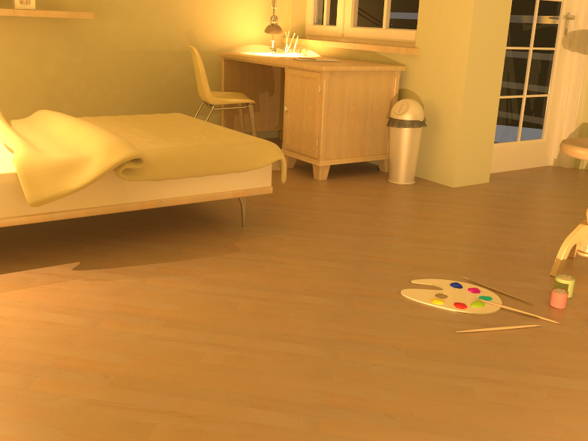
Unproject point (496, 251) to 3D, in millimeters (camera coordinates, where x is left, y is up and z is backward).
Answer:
(-935, -144, -3071)

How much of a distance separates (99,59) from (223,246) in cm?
244

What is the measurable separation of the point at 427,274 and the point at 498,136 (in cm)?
228

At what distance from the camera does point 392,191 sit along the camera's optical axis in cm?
410

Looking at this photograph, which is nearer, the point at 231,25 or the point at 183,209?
the point at 183,209

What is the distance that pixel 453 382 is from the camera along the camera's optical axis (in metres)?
1.92

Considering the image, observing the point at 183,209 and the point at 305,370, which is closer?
the point at 305,370

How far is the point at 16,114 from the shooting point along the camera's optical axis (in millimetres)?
4570

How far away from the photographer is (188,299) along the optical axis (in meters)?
2.42

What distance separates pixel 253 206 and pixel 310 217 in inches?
14.1

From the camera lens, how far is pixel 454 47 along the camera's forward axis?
4.11m

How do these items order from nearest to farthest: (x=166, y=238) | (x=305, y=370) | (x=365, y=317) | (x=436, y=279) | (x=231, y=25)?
(x=305, y=370), (x=365, y=317), (x=436, y=279), (x=166, y=238), (x=231, y=25)

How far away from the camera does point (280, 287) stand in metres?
2.55

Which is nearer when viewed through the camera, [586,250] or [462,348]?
[462,348]

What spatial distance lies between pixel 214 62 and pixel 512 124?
2.32m

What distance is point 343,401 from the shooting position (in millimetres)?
1808

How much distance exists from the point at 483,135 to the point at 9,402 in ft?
11.1

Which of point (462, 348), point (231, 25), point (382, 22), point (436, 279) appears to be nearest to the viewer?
point (462, 348)

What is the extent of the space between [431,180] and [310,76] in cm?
105

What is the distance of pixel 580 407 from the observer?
182 cm

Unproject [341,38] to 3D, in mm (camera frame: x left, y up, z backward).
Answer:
(-375, 1425, -5230)

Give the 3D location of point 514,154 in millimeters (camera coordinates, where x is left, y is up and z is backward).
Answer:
(-1598, 476, -4818)

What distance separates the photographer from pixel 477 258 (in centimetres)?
297
